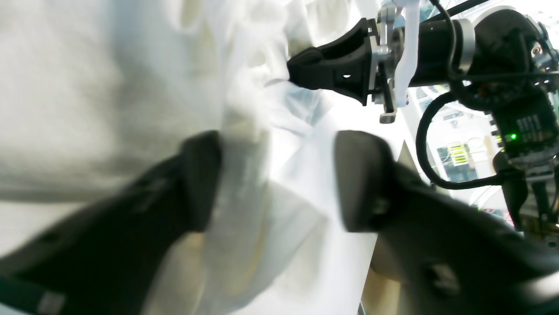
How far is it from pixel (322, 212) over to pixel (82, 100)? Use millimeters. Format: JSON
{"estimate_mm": 227}
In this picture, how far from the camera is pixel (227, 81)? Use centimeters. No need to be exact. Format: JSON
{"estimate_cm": 17}
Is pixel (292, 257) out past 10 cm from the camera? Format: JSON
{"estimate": true}
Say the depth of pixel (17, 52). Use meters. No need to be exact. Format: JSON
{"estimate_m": 0.10}
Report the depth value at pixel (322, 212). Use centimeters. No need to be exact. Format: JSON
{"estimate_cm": 27}
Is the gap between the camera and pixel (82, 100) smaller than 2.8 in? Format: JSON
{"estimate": false}
